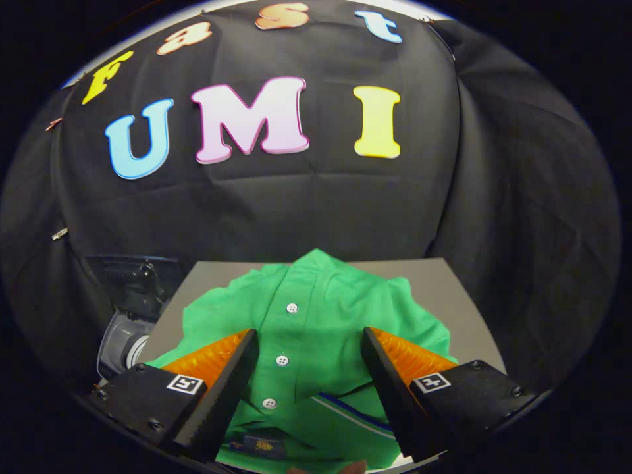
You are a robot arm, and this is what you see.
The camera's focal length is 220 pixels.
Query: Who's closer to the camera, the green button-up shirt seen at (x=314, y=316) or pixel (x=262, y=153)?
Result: green button-up shirt seen at (x=314, y=316)
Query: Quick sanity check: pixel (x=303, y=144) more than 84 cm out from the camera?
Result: No
